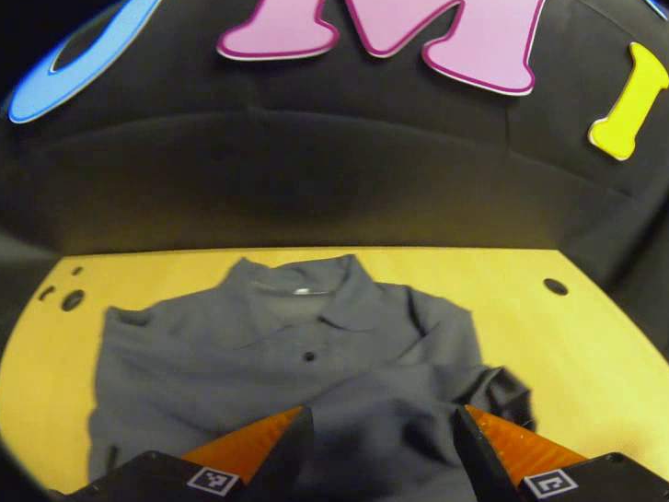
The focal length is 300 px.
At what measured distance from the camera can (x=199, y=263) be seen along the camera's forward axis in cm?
44.5

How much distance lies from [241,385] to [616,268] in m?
0.89

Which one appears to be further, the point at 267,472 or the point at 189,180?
the point at 189,180

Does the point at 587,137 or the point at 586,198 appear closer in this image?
the point at 587,137

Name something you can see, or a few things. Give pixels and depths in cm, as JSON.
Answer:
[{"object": "grey button-up shirt", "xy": [277, 360], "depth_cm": 30.5}, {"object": "yellow wooden table", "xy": [607, 360], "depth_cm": 27.4}]

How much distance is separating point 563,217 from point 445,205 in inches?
10.38

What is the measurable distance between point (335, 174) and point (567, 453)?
1.218ft

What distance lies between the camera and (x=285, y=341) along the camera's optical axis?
32.8 centimetres

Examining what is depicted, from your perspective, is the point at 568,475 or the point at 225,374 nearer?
the point at 568,475

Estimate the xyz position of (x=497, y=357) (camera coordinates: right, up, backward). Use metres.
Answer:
(0.201, -0.150, -0.304)

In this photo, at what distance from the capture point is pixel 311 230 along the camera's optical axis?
0.44m

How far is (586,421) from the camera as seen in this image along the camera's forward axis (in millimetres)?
197

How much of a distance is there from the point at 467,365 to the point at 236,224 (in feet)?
1.20

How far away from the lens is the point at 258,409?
0.824 feet

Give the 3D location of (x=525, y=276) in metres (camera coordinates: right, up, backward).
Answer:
(0.345, -0.046, -0.452)

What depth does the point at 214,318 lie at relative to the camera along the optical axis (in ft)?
1.14

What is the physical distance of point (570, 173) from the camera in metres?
0.35

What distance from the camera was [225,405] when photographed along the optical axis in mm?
251
